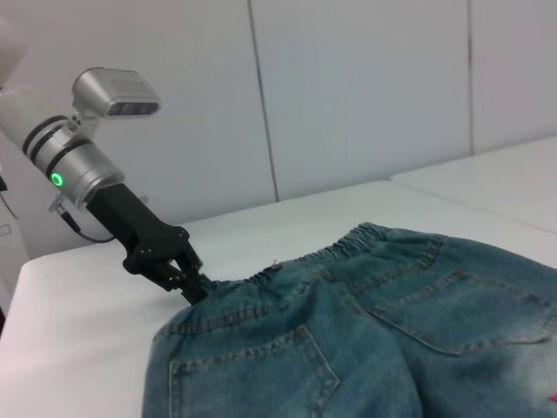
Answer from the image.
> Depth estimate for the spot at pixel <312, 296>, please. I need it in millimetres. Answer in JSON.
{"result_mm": 500}
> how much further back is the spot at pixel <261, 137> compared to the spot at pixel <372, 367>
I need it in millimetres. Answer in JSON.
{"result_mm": 444}
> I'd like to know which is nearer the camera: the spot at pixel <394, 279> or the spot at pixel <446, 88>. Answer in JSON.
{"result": "spot at pixel <394, 279>"}
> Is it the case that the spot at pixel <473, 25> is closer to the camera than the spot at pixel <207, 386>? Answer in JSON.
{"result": false}
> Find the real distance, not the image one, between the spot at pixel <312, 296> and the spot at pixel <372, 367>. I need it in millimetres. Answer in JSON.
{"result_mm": 129}
